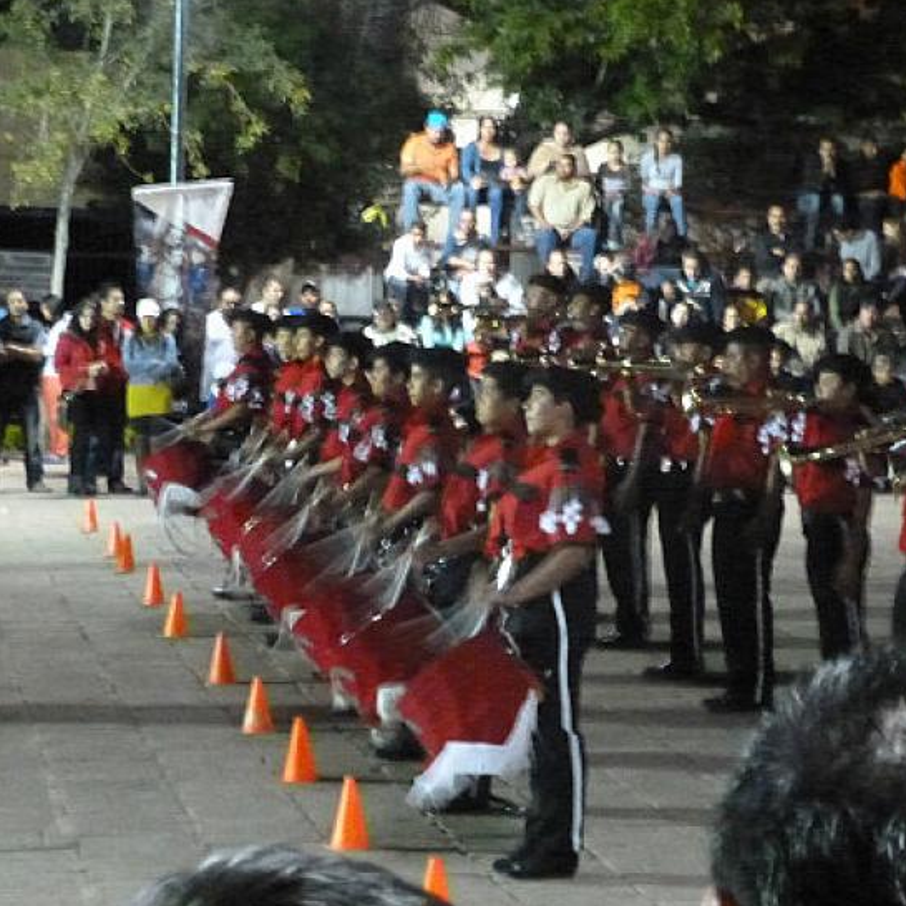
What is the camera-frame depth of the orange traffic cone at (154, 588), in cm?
1552.3
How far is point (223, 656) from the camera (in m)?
12.516
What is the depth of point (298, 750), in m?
10.055
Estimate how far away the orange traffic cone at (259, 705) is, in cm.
1116.4
